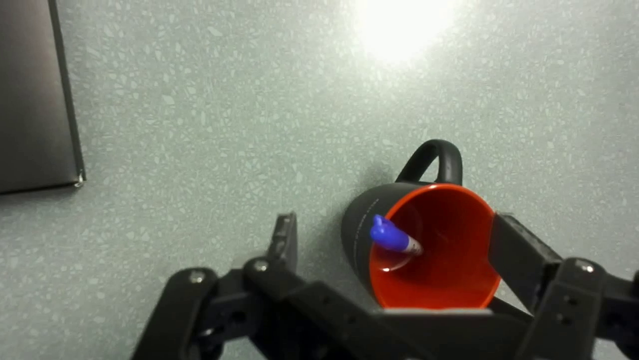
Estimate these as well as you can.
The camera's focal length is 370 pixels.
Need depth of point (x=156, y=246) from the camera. Roughly 256 millimeters.
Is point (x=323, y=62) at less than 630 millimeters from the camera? Yes.
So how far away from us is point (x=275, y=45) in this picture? Roughly 266 millimeters.
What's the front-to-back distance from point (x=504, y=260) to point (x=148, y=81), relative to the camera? Roughly 100 millimeters.
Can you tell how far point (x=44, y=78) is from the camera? Roughly 214 millimeters.
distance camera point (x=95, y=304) Roughly 249 millimeters.
